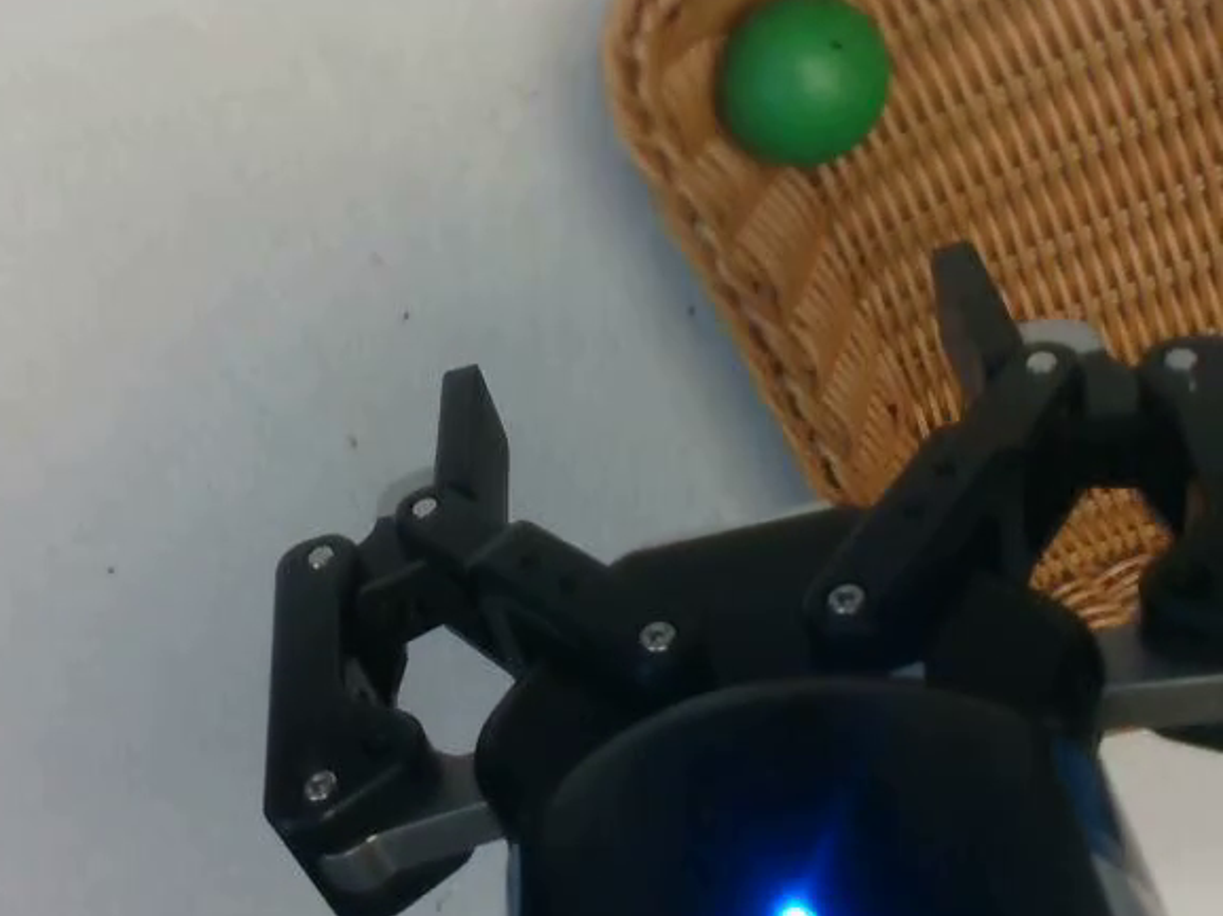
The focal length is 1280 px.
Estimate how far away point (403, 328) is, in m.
0.420
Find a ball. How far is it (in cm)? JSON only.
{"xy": [807, 66], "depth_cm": 33.6}
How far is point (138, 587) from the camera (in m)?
0.489
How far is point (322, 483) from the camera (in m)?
0.457
